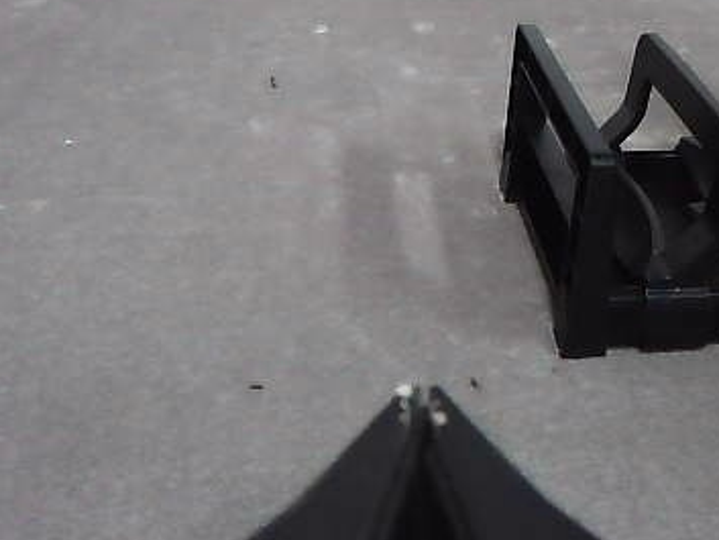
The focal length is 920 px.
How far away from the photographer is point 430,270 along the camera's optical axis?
1.187 feet

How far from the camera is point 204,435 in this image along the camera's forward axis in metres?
0.290

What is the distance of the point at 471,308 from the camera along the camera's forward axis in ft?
1.122

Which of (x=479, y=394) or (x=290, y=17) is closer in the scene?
(x=479, y=394)

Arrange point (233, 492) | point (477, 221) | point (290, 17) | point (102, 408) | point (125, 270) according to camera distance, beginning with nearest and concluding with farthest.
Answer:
point (233, 492) < point (102, 408) < point (125, 270) < point (477, 221) < point (290, 17)

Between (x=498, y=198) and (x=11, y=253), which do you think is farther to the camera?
(x=498, y=198)

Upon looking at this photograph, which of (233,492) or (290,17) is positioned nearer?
(233,492)

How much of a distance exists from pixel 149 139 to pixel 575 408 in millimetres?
250

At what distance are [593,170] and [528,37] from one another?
10.8 centimetres

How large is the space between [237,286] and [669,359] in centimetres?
15.9

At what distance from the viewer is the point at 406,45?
1.826 ft

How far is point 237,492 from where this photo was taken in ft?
0.890

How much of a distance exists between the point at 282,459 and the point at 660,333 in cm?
13.7

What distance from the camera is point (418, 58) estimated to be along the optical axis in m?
0.542

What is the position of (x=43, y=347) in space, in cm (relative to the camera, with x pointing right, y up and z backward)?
(-10.6, -2.6, -32.3)

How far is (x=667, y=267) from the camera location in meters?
0.319

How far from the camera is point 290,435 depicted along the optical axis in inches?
11.40

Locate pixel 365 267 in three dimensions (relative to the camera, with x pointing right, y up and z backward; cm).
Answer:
(0.2, 0.1, -36.3)

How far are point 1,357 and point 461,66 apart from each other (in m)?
0.314

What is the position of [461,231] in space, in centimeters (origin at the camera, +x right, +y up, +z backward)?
(4.3, 1.6, -38.6)

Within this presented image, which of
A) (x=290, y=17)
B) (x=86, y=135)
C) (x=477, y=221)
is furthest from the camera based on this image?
(x=290, y=17)

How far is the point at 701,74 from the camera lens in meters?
0.529

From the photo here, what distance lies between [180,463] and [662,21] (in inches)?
18.23
